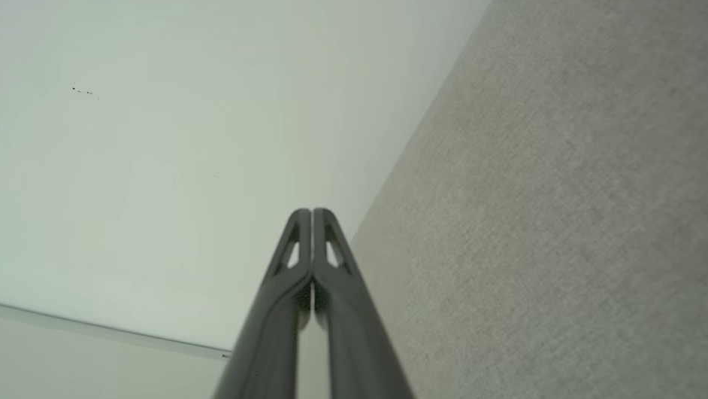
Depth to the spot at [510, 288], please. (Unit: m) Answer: 0.222
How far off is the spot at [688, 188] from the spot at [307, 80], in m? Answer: 0.529
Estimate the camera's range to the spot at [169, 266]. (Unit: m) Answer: 0.784
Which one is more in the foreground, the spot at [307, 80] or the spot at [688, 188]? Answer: spot at [688, 188]
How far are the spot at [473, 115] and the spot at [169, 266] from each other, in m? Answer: 0.727
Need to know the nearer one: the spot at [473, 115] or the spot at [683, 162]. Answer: spot at [683, 162]
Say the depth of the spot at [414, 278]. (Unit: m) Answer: 0.325
